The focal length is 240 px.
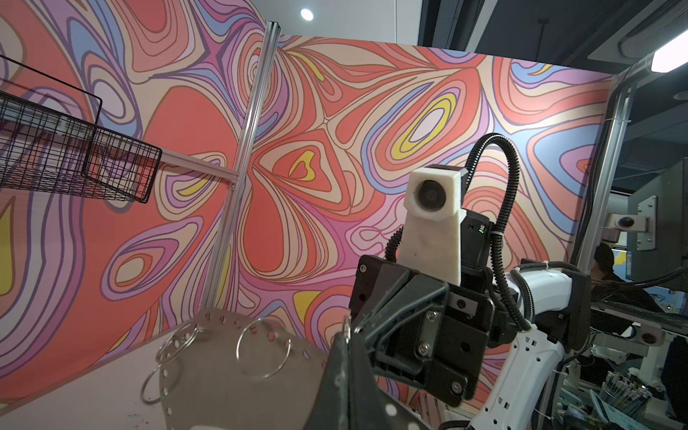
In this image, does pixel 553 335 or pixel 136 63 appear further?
pixel 136 63

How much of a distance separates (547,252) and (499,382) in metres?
0.409

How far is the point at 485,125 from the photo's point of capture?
2.246 feet

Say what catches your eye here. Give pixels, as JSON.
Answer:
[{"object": "plate", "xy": [230, 380]}]

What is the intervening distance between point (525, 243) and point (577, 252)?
0.113m

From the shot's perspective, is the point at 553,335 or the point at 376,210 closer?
the point at 553,335

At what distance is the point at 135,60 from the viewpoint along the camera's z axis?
1.627 feet

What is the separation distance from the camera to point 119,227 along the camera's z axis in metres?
0.532

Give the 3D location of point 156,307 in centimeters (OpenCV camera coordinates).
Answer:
(-52.1, 24.7, 65.7)

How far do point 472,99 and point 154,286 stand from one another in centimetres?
100.6

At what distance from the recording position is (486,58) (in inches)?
27.12

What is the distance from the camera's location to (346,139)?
0.763m

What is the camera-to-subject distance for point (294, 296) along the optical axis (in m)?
0.782

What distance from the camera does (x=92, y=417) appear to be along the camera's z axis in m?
0.416

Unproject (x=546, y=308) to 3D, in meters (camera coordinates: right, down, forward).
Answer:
(0.309, 0.140, 0.370)

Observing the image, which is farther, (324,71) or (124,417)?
(324,71)

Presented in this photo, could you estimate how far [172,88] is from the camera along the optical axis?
1.892 feet

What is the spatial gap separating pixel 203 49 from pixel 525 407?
3.228ft
